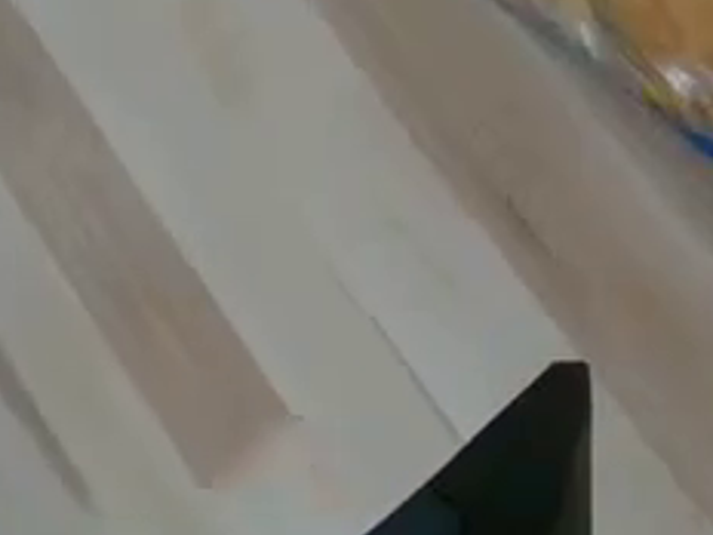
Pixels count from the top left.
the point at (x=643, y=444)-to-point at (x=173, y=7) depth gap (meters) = 0.082
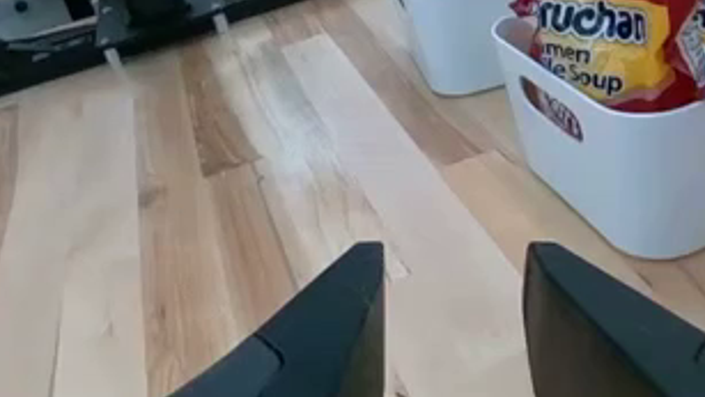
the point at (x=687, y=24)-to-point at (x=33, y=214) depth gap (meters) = 0.227
